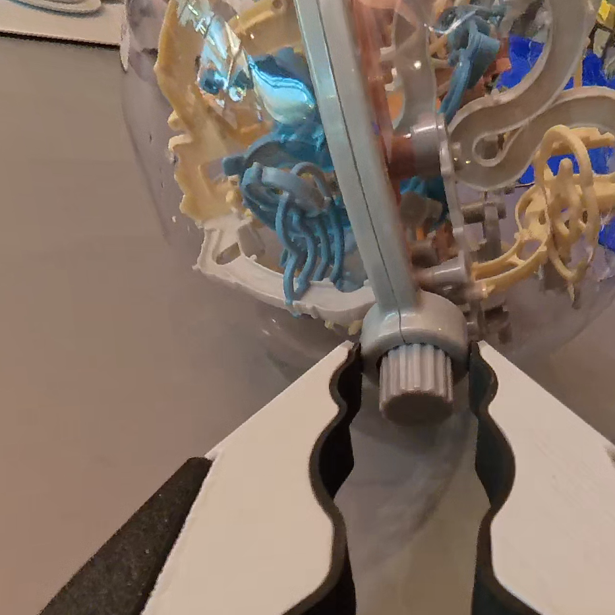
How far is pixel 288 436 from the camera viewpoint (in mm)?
98

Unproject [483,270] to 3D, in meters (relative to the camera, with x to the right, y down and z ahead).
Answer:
(0.049, -0.009, 0.139)

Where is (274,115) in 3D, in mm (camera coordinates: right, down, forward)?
(-5, -44, 141)

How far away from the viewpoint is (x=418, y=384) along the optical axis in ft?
0.40

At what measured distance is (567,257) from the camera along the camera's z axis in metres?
0.14

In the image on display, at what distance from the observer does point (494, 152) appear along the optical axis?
0.14 meters

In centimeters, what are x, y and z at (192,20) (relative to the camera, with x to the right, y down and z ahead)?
(-2.4, -6.6, 14.9)

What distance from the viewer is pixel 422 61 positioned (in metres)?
0.12

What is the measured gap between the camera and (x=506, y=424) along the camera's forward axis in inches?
3.69

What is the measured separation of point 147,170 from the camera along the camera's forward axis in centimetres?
18.3

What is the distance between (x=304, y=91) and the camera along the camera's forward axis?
13.6 cm

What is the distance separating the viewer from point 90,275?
269mm
